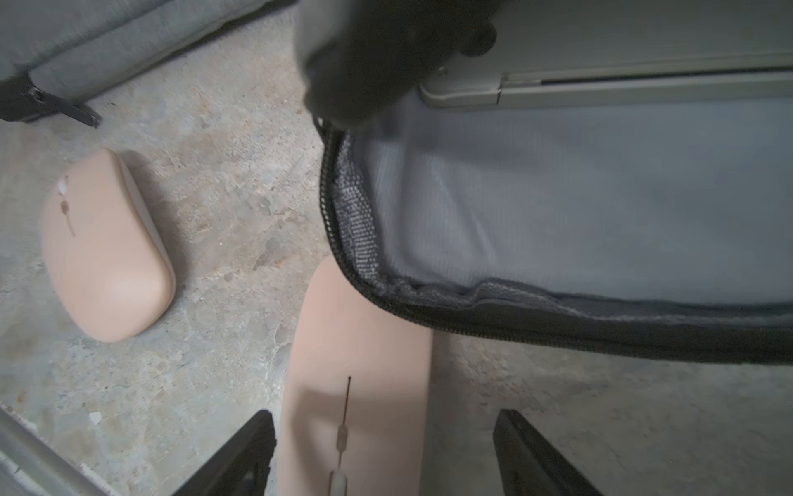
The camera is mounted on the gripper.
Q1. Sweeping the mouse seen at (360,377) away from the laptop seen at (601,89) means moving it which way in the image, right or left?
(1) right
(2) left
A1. 2

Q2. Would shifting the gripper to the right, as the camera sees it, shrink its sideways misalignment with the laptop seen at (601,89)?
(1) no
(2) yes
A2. 2

